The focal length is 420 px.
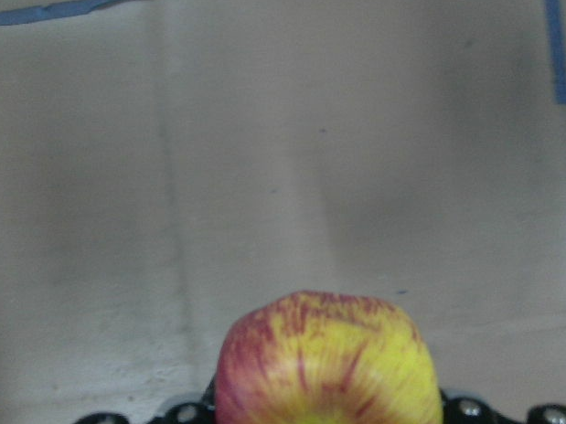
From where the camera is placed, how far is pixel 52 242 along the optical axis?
27.1 cm

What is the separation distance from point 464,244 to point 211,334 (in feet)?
0.57

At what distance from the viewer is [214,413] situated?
112 millimetres

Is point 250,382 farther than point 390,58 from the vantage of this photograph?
No

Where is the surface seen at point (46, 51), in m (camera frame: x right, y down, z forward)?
(-0.151, -0.103, 0.270)

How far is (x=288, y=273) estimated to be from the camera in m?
0.27

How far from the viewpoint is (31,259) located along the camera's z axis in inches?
10.65

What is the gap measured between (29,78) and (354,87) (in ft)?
0.68

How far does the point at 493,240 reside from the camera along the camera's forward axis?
27.3 centimetres

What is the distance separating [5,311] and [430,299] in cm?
27.4

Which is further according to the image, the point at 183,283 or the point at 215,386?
the point at 183,283

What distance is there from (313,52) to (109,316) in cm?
21.4

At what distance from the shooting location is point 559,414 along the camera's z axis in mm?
101

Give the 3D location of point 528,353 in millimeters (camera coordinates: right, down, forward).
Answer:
(160, 93, 274)

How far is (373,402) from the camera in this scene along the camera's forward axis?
11.5 cm

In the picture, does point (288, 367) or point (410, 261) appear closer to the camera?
point (288, 367)

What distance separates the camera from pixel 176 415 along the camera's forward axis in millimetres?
108

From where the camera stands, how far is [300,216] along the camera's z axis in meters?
0.27

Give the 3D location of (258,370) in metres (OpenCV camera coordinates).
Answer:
(-0.007, 0.044, 0.116)

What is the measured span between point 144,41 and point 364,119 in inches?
5.86

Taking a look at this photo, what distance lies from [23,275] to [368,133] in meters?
0.24
